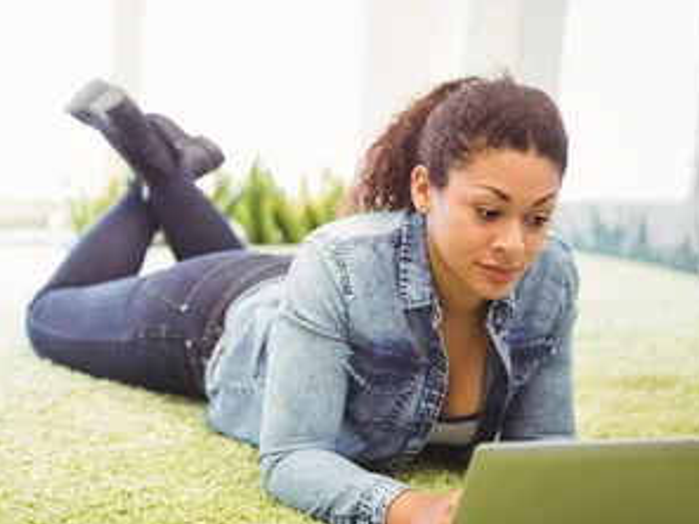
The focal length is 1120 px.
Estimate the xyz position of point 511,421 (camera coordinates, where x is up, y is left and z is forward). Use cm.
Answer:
(-22, -22, 159)

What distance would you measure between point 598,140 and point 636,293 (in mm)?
807

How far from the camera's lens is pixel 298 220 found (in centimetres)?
404

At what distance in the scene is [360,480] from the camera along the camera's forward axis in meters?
1.34

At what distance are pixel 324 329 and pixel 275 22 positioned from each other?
138 inches

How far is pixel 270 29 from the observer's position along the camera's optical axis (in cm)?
469

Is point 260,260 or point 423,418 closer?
point 423,418

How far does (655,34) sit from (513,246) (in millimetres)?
3041

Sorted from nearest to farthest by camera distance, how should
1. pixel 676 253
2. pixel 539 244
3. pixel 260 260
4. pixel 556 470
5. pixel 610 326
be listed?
pixel 556 470
pixel 539 244
pixel 260 260
pixel 610 326
pixel 676 253

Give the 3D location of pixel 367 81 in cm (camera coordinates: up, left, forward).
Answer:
(77, -7, 480)

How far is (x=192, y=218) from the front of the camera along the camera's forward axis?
7.24 feet

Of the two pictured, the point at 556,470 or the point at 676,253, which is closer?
the point at 556,470

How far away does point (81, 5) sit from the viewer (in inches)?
166

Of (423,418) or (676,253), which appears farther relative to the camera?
(676,253)

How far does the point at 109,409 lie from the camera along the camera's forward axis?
1859 mm

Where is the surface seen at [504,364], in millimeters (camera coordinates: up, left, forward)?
(-136, -202, 1518)

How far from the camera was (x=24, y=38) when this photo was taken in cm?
414

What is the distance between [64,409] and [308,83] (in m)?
3.15

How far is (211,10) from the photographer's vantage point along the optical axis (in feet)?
14.8

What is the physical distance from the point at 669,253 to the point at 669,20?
83 centimetres

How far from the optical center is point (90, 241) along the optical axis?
7.19 ft

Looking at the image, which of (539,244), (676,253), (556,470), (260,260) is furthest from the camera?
(676,253)

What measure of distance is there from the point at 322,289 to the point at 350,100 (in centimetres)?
352
